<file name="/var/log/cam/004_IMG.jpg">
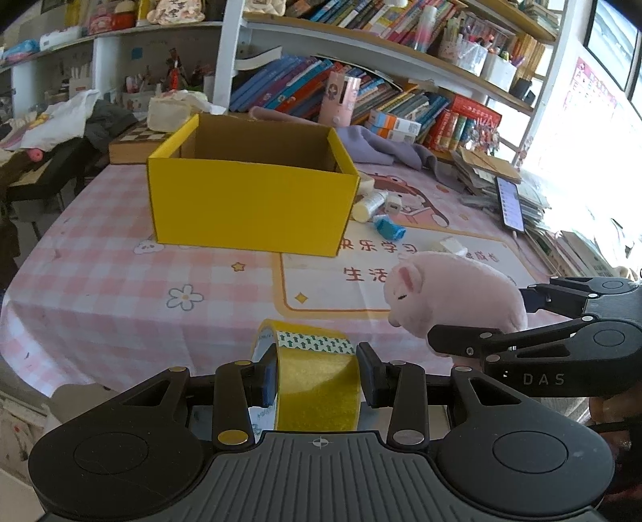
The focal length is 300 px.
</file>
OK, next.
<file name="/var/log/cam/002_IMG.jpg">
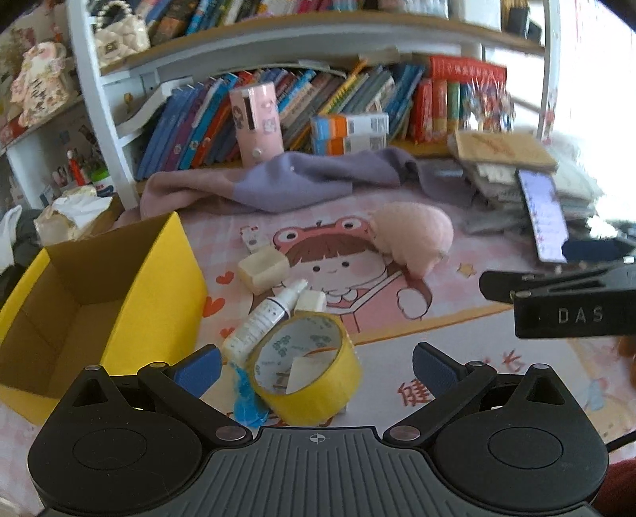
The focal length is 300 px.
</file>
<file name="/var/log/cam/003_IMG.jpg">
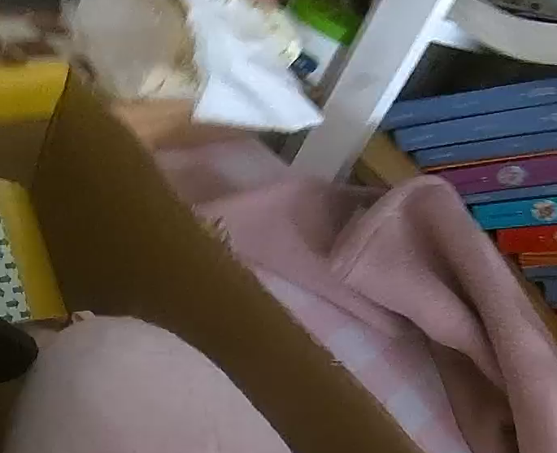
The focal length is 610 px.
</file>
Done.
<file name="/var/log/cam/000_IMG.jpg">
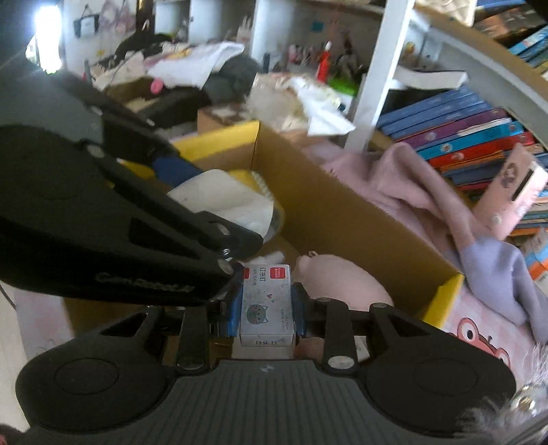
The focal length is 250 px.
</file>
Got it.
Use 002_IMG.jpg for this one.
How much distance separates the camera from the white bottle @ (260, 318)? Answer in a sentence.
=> Seen from the camera, the white bottle @ (260, 318) lies at a depth of 276 mm.
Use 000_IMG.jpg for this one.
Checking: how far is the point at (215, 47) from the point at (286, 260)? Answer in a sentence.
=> Measured point to point, the point at (215, 47) and the point at (286, 260) are 530 mm apart.
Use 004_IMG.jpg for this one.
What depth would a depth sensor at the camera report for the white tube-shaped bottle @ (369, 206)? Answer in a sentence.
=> Relative to the camera, the white tube-shaped bottle @ (369, 206) sits at a depth of 456 mm.
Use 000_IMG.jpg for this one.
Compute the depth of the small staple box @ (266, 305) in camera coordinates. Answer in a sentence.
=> The small staple box @ (266, 305) sits 121 mm from the camera.
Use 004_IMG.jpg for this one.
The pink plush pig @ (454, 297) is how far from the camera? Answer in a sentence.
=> Measured from the camera, the pink plush pig @ (454, 297) is 177 mm away.
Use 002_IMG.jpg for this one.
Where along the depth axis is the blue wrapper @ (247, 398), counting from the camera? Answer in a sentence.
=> Measured from the camera, the blue wrapper @ (247, 398) is 212 mm away.
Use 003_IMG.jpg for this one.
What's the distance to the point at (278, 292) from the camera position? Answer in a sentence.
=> The camera depth at the point at (278, 292) is 368 mm.
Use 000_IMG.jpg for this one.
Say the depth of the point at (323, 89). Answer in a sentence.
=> The distance from the camera to the point at (323, 89) is 355 mm.
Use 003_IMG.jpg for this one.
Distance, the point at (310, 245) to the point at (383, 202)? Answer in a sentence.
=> Between the point at (310, 245) and the point at (383, 202), the distance is 55 mm.
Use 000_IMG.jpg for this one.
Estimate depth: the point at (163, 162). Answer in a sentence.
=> The z-distance from the camera to the point at (163, 162) is 133 mm.
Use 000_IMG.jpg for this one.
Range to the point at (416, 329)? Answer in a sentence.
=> The depth of the point at (416, 329) is 68 mm.
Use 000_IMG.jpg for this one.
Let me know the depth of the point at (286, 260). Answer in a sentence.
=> Measured from the camera, the point at (286, 260) is 264 mm away.
